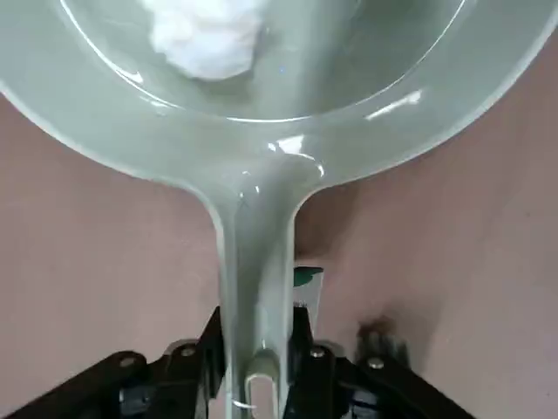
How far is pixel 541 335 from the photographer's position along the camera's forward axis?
8.98 inches

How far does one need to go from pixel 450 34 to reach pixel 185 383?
0.168 metres

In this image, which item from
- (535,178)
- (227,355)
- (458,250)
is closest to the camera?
(227,355)

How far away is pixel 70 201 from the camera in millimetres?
201

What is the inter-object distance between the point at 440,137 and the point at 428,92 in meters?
0.032

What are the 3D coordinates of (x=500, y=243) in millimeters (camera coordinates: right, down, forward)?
(131, 18, 200)

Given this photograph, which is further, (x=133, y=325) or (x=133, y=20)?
(x=133, y=325)

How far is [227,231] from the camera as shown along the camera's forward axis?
0.434 feet

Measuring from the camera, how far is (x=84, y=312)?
9.24 inches

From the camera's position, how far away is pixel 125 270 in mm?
219

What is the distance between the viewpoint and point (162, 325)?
0.775 ft

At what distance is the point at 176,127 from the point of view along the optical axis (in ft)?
0.533

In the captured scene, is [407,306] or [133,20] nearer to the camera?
[133,20]

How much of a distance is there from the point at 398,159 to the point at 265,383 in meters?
0.103

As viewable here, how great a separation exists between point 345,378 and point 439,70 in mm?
130

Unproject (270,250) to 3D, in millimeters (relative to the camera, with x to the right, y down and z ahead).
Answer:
(-4, 15, 137)

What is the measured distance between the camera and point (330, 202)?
0.194m

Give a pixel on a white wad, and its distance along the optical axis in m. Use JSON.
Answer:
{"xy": [207, 35], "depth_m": 0.157}
